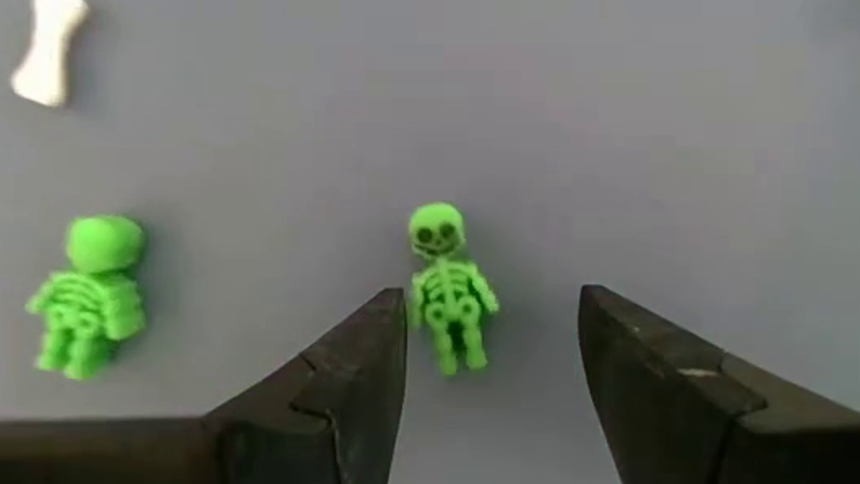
How much approach distance remains between the fingertips and the white bone?
Options: 2.6cm | 1.3cm | 0.7cm

2.6cm

Is the target, the white bone, left or right of where the fingers are?
Options: left | right

left

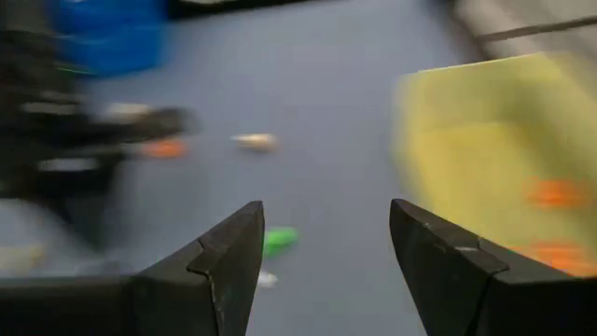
How much approach distance remains between the fingertips and the yellow tray near (x=485, y=140)?
Options: 17.4cm | 11.9cm

17.4cm

Is the target, the yellow tray near (x=485, y=140), left or right of where the fingers are?
Options: left | right

right

